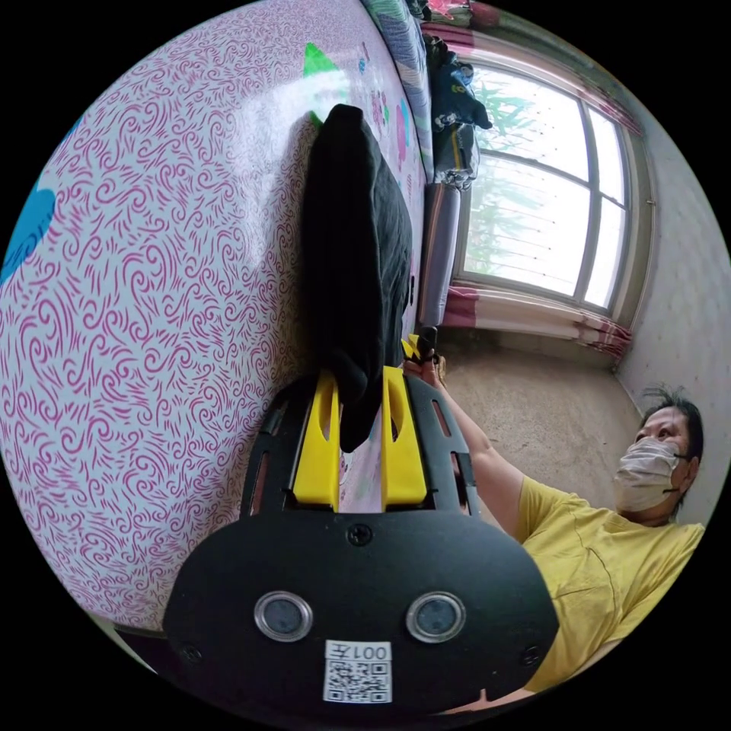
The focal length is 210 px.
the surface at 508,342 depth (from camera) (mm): 2057
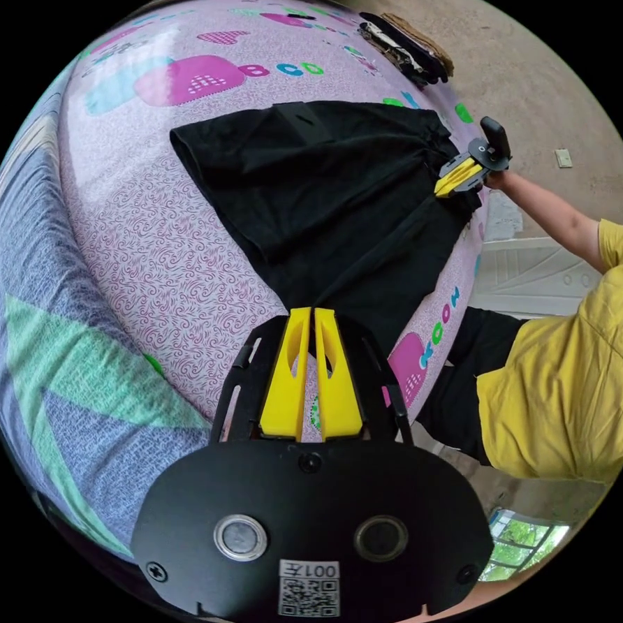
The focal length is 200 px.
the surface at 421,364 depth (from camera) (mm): 331
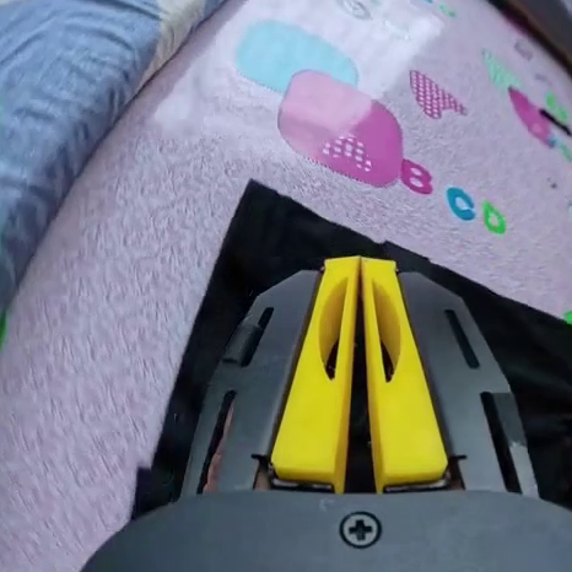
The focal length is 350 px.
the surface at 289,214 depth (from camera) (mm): 281
